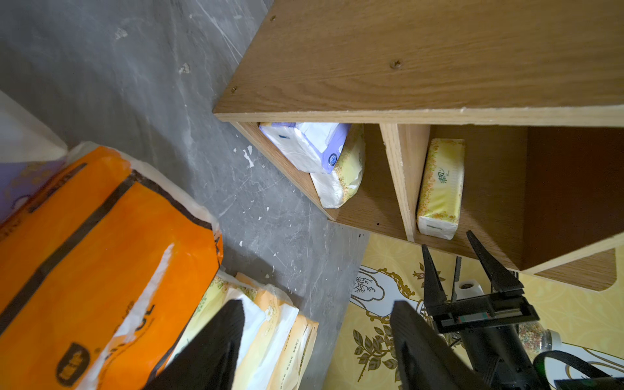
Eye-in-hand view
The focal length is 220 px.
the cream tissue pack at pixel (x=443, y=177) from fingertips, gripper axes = right by 187 mm, down by 40 mm and forward by 224 mm
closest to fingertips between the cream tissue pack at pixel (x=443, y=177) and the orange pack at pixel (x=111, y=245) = the orange pack
